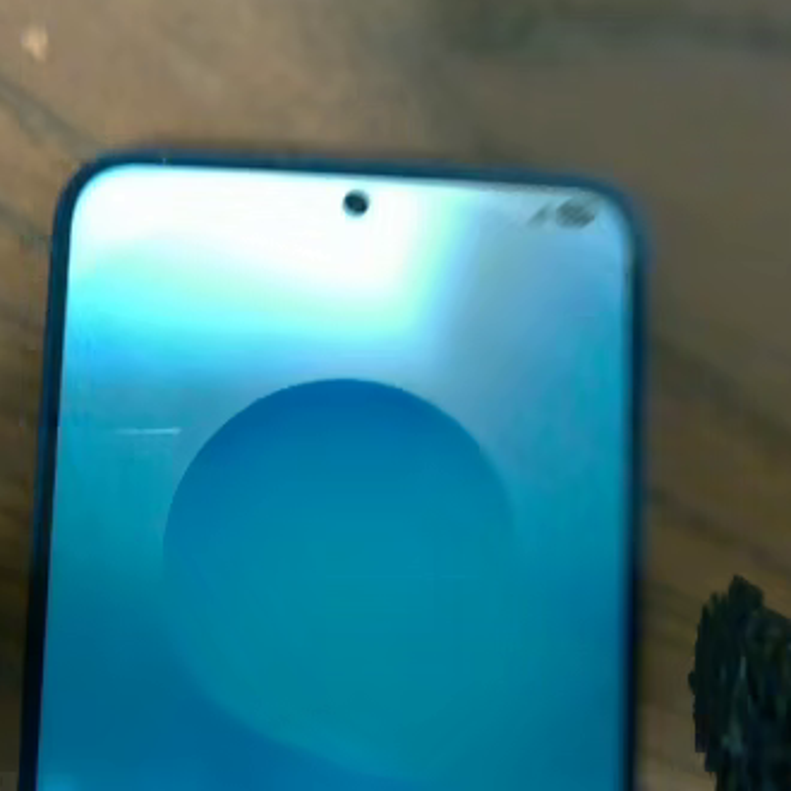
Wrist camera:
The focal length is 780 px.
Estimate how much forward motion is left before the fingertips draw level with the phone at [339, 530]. roughly 8 millimeters
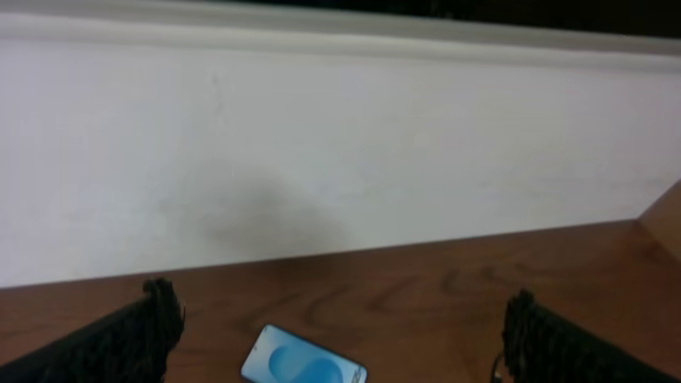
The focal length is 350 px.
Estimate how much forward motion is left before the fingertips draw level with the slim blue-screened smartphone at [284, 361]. roughly 239 millimeters
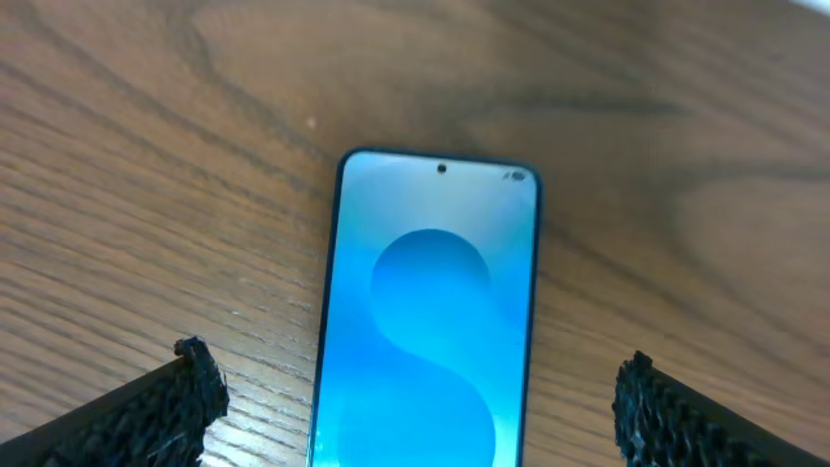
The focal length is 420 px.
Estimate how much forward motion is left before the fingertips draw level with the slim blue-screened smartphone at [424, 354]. roughly 42 millimeters
